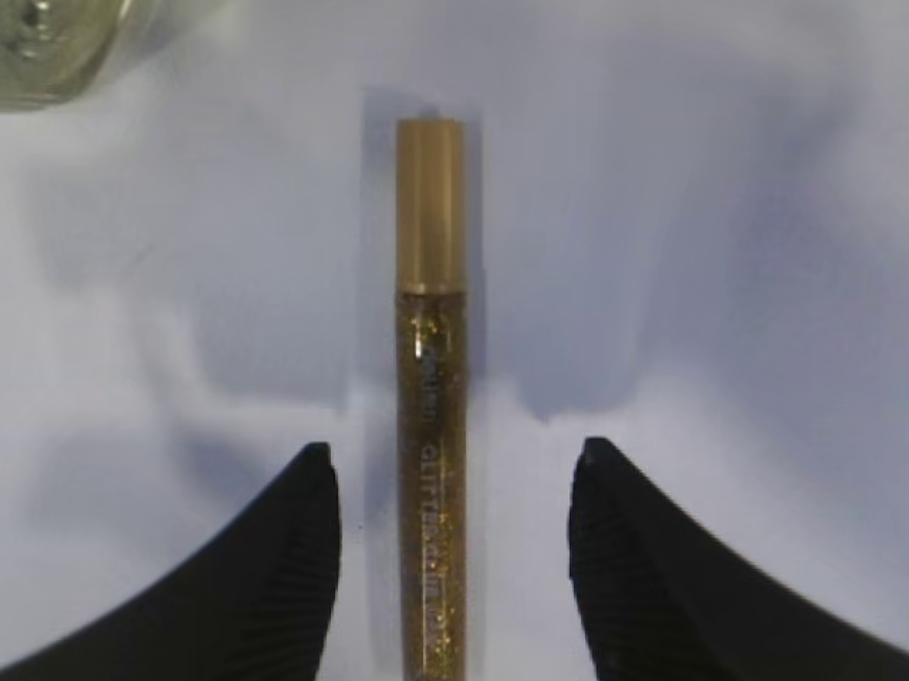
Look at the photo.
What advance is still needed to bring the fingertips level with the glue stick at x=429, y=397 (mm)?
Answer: Still 17 millimetres.
